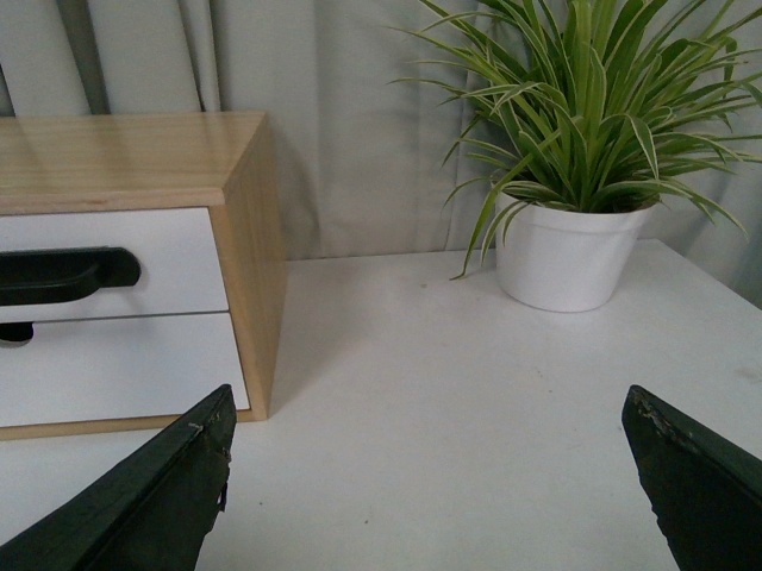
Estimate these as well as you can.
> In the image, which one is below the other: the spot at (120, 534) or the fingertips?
the spot at (120, 534)
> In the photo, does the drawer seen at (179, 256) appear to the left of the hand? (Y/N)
Y
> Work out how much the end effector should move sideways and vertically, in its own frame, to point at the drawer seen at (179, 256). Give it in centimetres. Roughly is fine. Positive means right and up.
(-15, -7)
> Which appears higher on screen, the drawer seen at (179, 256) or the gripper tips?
the drawer seen at (179, 256)
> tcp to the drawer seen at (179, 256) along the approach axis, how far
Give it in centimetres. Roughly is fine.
21
